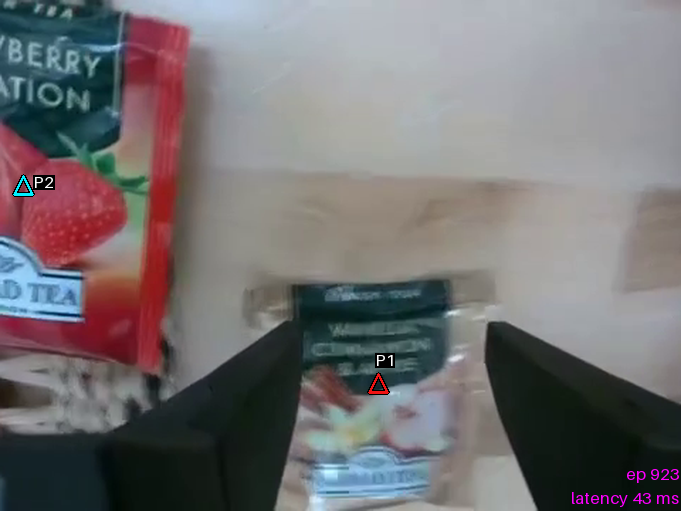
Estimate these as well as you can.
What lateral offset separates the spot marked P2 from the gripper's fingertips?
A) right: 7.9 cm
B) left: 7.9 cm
B

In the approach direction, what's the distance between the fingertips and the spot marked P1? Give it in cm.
0.6 cm.

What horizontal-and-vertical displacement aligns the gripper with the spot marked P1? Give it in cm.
Left: 0.4 cm; down: 1.8 cm.

